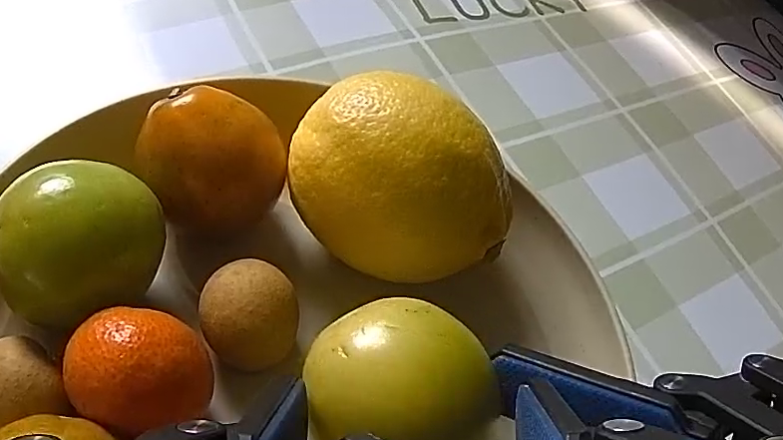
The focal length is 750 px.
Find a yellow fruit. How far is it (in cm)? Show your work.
Position in the image: (398, 176)
Endpoints: (352, 75), (439, 278)
Span in the image = √((439 − 352)² + (278 − 75)²) = 221 px
Physical span ≈ 5.9 cm
Depth = focal length × physical span ÷ span in the image = 750 × 5.9 ÷ 221 = 20.0 cm
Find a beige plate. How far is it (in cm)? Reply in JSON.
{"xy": [542, 297], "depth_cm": 21.6}
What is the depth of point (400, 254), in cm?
19.7
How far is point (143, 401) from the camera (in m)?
0.154
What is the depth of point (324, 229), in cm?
20.0
